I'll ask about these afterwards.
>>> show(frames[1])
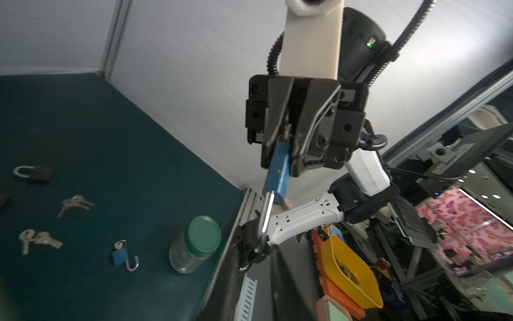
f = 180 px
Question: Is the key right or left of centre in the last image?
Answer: left

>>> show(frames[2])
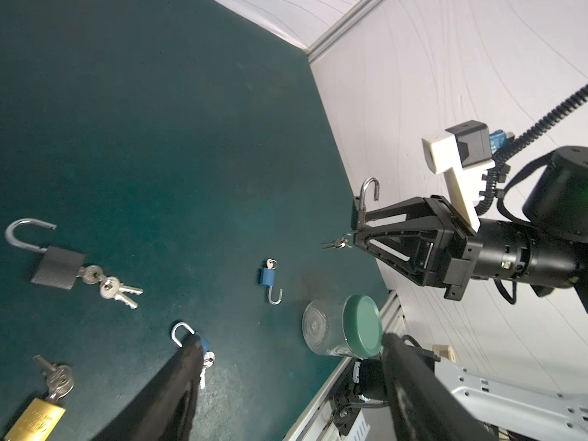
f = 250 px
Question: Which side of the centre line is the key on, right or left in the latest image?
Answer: left

